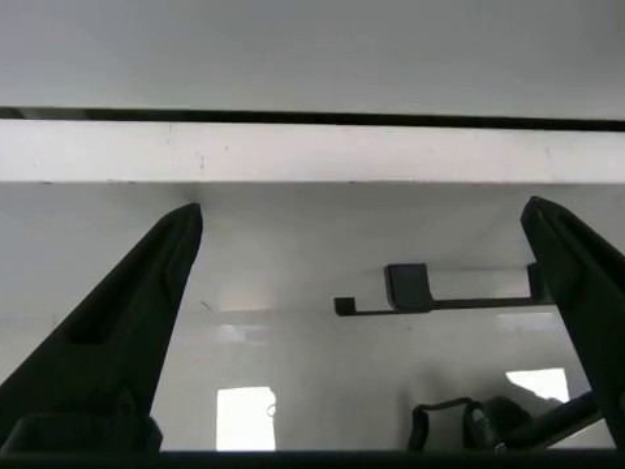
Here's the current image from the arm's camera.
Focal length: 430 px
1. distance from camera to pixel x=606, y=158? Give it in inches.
about 4.9 inches
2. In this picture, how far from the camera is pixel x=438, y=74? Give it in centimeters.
about 10.7 centimeters
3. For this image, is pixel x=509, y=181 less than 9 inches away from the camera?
yes
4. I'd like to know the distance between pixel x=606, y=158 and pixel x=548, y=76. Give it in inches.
about 1.5 inches
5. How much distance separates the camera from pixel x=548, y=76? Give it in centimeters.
about 10.8 centimeters
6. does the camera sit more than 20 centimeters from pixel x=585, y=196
no
